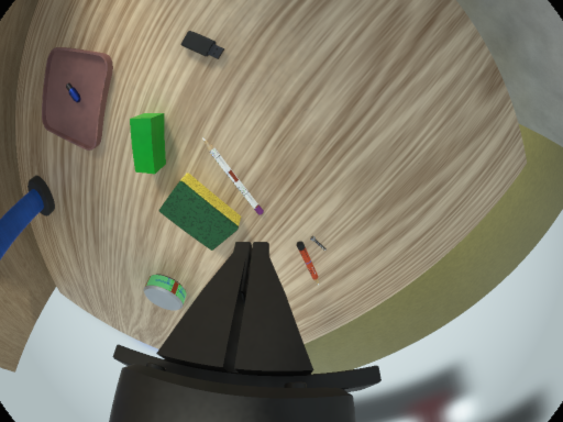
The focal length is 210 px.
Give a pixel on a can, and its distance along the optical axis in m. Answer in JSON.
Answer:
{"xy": [165, 292], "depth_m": 0.321}

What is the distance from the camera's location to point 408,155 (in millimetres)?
215

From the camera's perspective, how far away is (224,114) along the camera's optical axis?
194 mm

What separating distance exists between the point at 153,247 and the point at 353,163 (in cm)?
32.6

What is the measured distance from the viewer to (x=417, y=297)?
6.372 ft

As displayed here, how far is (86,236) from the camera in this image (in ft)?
0.977

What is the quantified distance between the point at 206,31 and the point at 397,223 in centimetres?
33.4

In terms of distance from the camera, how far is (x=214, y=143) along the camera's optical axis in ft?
0.693

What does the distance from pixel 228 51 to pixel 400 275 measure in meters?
0.434

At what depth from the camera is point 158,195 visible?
24.7 centimetres

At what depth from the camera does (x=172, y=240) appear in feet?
0.959

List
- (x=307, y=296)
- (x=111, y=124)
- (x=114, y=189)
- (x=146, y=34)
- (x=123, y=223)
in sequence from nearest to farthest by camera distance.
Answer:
(x=146, y=34)
(x=111, y=124)
(x=114, y=189)
(x=123, y=223)
(x=307, y=296)

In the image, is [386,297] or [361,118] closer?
[361,118]

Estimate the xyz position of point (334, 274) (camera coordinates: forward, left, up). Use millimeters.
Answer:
(334, -89, -105)

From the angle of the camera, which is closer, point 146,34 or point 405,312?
point 146,34

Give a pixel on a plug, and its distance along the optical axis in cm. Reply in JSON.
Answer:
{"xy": [201, 45], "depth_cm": 14.3}

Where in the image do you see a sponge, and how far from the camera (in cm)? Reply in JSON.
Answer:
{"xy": [200, 212], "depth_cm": 23.0}

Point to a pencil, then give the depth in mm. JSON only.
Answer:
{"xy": [233, 178], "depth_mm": 227}

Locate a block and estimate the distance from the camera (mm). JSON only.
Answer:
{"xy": [147, 142], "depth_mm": 179}

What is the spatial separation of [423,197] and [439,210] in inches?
1.90

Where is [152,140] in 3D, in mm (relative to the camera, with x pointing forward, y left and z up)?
(179, 131, 72)

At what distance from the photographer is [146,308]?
0.440 m

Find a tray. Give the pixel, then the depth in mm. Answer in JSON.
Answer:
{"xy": [89, 90], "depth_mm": 154}
